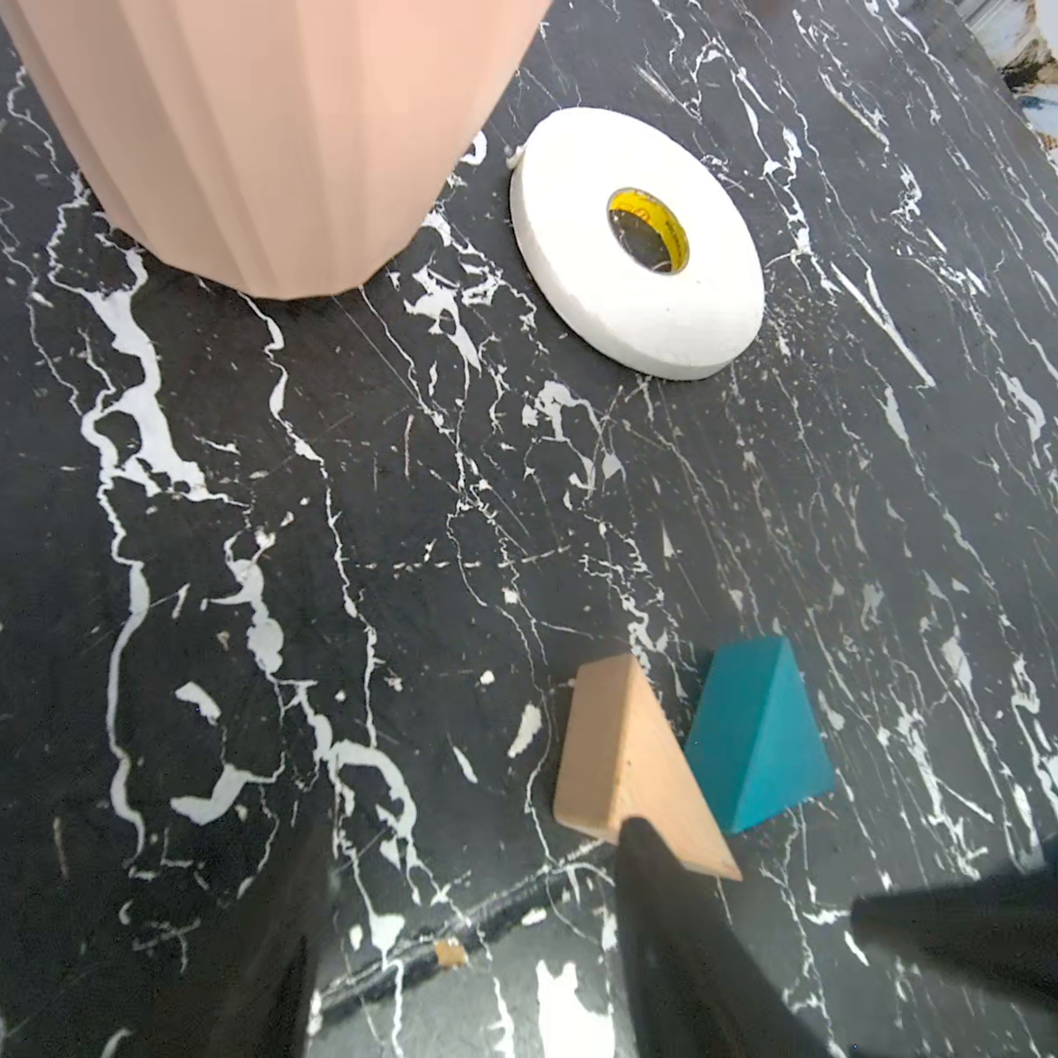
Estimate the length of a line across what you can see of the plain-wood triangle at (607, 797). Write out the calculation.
True size: about 3.7 cm
Opposite edges: (557, 821), (686, 760)
Apparent size = sqrt((686 - 557)^2 + (821 - 760)^2) = 143 px
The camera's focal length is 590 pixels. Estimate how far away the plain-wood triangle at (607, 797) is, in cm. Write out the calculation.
Distance from the camera = focal length * true size / apparent size = 590 * 3.7 / 143 = 15.3 cm
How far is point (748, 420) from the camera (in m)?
0.246
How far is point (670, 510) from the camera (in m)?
0.215
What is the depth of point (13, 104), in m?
0.173
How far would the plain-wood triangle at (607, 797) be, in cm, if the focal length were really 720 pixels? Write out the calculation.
Distance from the camera = focal length * true size / apparent size = 720 * 3.7 / 143 = 18.6 cm
